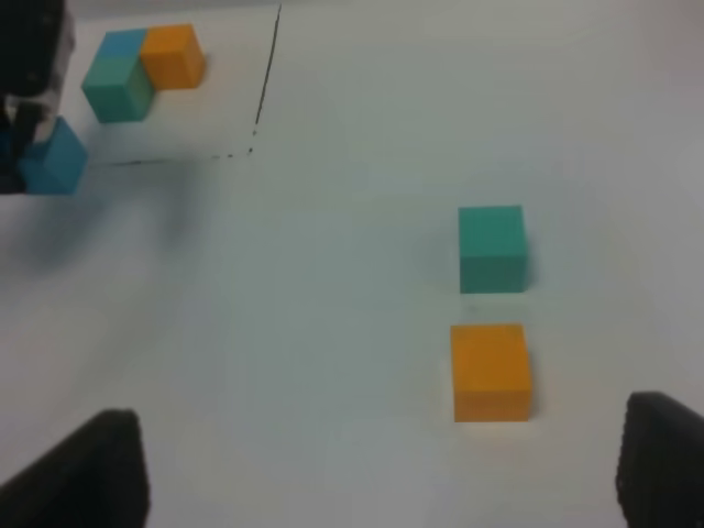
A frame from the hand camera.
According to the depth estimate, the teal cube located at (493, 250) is 39.2 cm from the camera.
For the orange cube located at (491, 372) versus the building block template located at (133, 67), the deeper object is the building block template.
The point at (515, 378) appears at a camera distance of 34.4 cm.
